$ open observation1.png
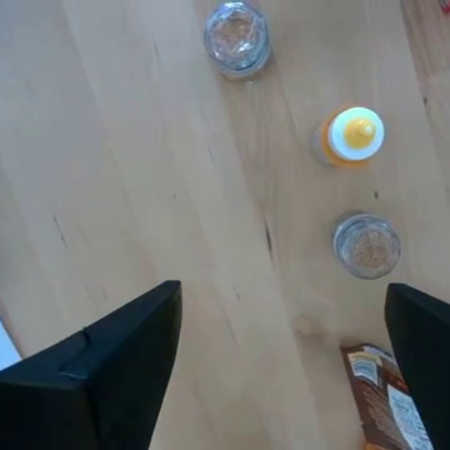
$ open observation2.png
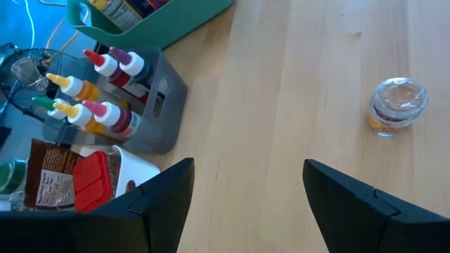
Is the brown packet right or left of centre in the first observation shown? right
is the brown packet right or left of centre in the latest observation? left
